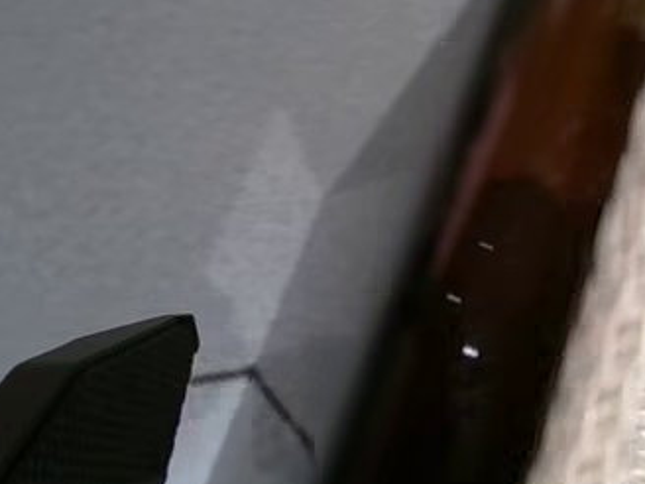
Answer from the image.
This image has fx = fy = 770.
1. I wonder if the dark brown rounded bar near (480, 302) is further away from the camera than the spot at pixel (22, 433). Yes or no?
yes
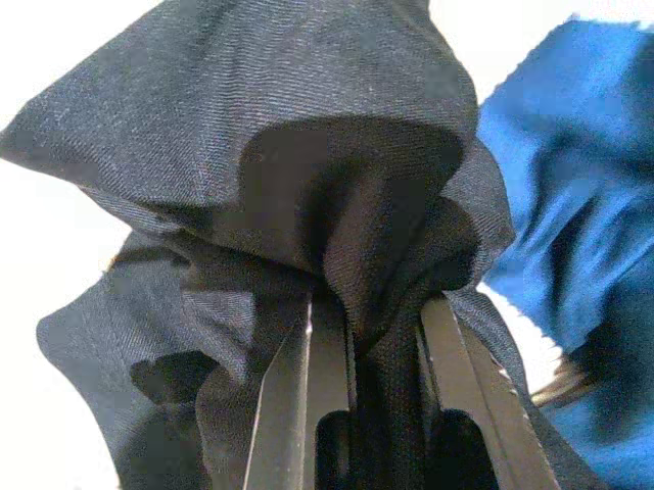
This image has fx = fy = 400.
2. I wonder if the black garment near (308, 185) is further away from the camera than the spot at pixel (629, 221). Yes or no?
no
